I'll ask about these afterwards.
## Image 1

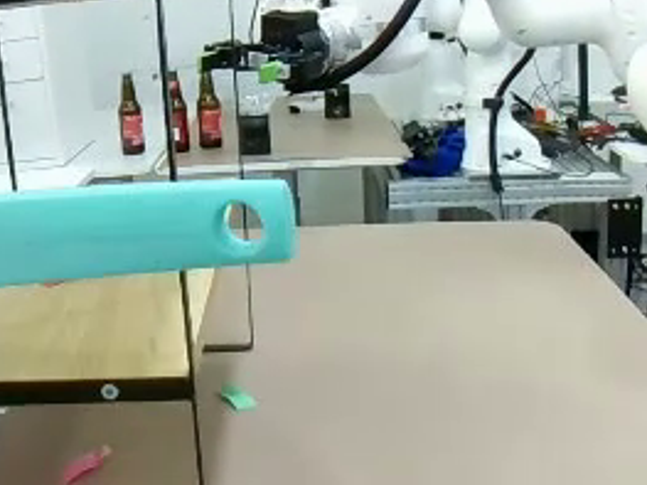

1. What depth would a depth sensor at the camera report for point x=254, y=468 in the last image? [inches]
24.1
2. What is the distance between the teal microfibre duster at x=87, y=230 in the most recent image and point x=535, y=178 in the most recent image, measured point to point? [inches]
76.6
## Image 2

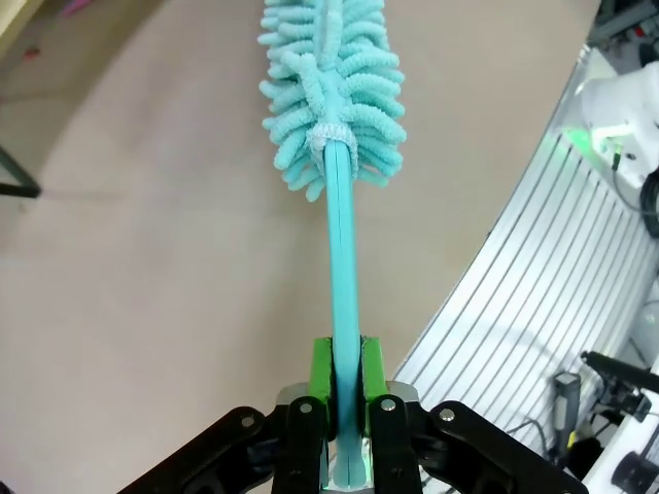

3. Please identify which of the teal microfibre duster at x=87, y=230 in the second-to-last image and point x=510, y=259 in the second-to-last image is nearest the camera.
teal microfibre duster at x=87, y=230 in the second-to-last image
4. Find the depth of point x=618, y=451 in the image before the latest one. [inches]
24.5
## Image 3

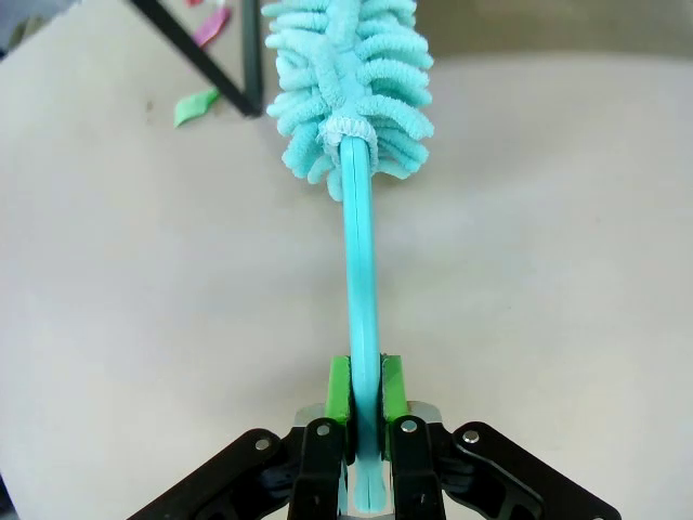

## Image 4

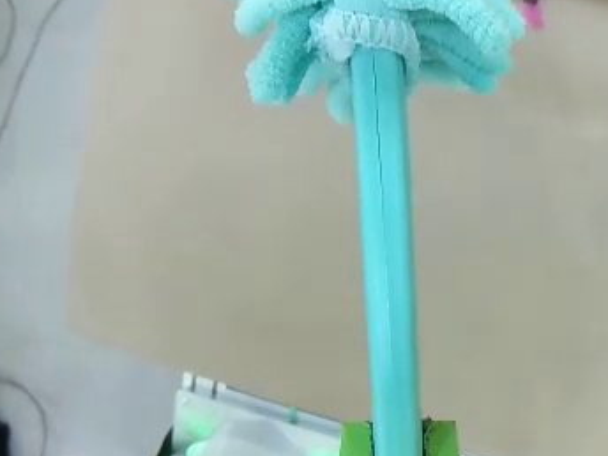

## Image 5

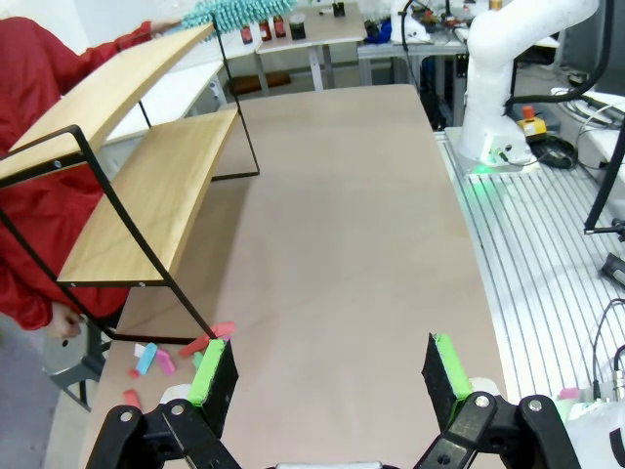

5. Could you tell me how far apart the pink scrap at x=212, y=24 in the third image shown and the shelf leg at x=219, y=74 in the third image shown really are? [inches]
4.6
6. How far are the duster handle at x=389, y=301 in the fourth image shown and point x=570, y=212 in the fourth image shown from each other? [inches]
16.8
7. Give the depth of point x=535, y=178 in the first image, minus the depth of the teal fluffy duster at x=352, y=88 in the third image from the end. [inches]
78.6
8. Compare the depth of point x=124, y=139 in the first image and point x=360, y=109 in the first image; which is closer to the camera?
point x=124, y=139 in the first image
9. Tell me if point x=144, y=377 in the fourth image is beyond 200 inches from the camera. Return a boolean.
False
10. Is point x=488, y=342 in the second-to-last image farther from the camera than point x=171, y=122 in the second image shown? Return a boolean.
True
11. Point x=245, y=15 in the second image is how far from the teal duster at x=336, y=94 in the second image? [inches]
10.2
